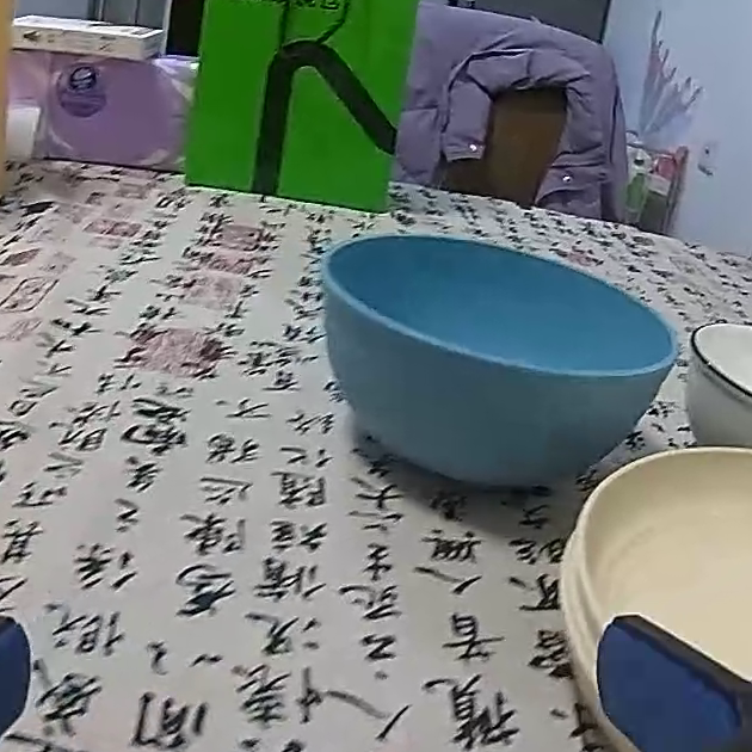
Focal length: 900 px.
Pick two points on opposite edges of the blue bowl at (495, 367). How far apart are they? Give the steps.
Physical size ≈ 12.4 cm
Edge pixels: (326, 320), (646, 409)
Apparent size = √((646 - 326)² + (409 - 320)²) = 332 px
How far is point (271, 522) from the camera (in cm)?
32.1
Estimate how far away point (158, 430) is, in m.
0.365
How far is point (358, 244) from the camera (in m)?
0.394
